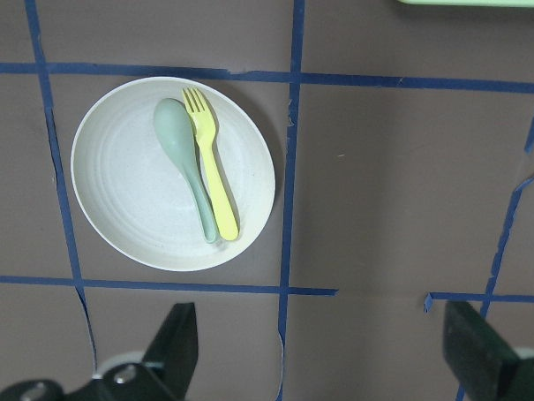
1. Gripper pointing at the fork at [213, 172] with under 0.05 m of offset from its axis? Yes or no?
No
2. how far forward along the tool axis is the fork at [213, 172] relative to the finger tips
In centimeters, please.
26.3 cm
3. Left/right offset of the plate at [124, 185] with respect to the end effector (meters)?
0.189 m to the left
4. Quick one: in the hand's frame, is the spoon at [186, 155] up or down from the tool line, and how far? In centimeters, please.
4.1 cm up
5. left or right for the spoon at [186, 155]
Left
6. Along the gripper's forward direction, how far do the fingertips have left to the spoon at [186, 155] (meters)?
0.253 m
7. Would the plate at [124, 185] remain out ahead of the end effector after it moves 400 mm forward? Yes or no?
No
